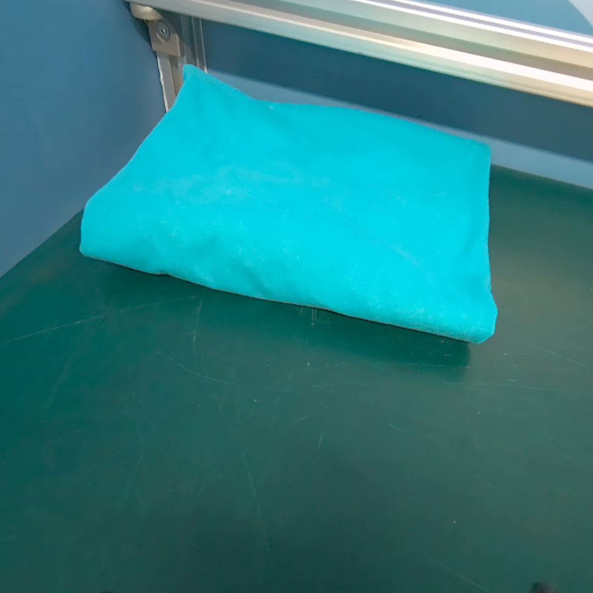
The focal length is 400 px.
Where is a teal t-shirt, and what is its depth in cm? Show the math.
Pixel: (296, 209)
Edge pixels: (131, 159), (488, 248)
Size in pixels = sqrt((488 - 131)^2 + (248 - 159)^2) = 368 px
Actual size: about 20.8 cm
Depth = focal length * actual size / size in pixels = 400 * 20.8 / 368 = 22.6 cm
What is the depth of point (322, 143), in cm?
27.1
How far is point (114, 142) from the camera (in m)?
0.31
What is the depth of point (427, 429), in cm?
18.7
